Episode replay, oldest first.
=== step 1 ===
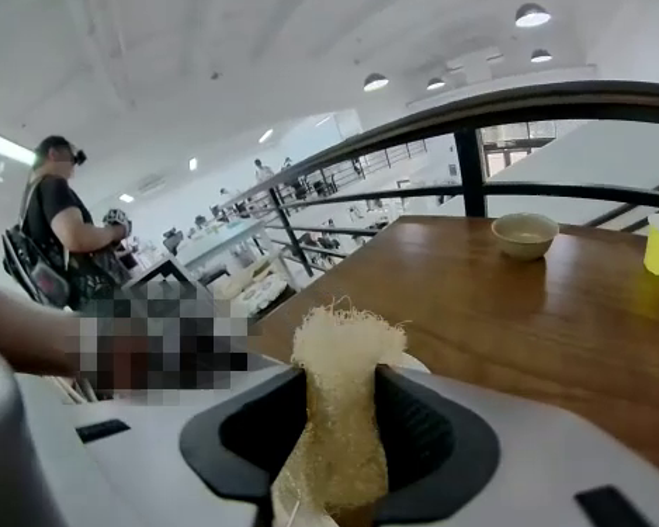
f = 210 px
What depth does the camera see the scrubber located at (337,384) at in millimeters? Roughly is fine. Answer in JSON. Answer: {"answer_mm": 98}
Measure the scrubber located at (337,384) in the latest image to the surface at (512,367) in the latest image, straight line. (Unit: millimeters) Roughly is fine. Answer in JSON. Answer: {"answer_mm": 214}
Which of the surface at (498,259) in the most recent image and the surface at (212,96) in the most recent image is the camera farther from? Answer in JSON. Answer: {"answer": "surface at (212,96) in the most recent image"}
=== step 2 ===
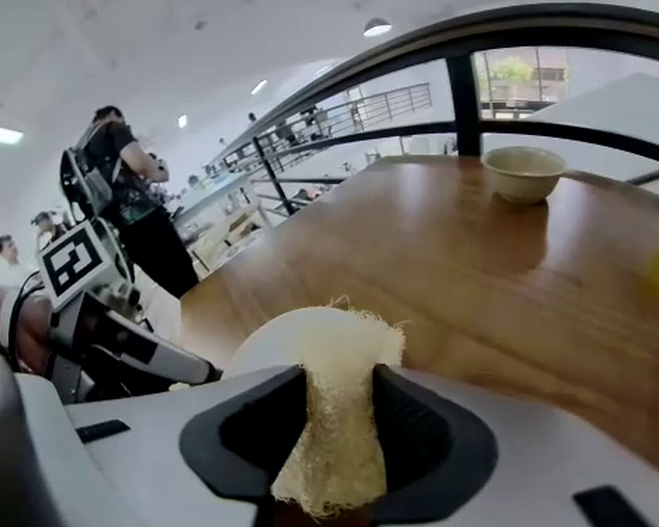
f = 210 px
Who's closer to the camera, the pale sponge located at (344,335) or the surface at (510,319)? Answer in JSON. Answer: {"answer": "pale sponge located at (344,335)"}
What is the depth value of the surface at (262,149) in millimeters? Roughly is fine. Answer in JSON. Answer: {"answer_mm": 1423}
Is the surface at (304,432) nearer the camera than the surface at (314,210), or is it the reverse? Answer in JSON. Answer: {"answer": "surface at (304,432)"}
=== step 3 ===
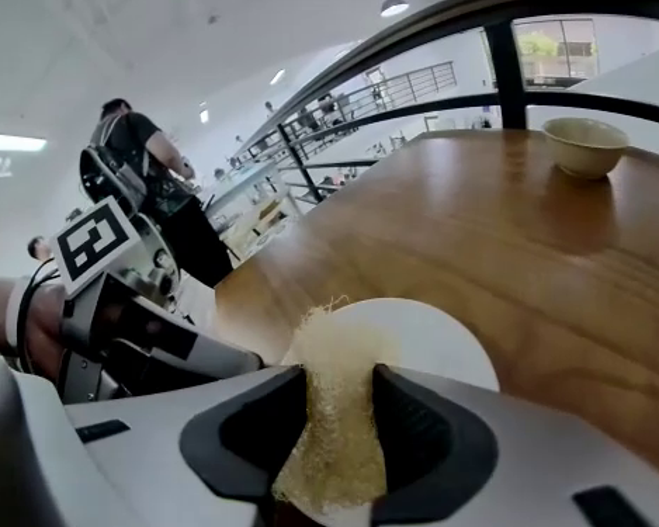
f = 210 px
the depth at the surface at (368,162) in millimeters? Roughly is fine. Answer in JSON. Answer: {"answer_mm": 853}
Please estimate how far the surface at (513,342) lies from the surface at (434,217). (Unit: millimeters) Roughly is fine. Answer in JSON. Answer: {"answer_mm": 156}
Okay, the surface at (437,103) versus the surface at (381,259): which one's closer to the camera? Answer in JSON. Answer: {"answer": "surface at (381,259)"}
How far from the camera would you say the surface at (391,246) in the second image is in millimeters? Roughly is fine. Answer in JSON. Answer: {"answer_mm": 244}
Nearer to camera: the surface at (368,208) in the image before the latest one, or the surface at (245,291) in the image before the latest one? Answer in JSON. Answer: {"answer": "surface at (245,291) in the image before the latest one"}
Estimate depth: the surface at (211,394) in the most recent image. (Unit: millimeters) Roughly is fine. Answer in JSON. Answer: {"answer_mm": 67}
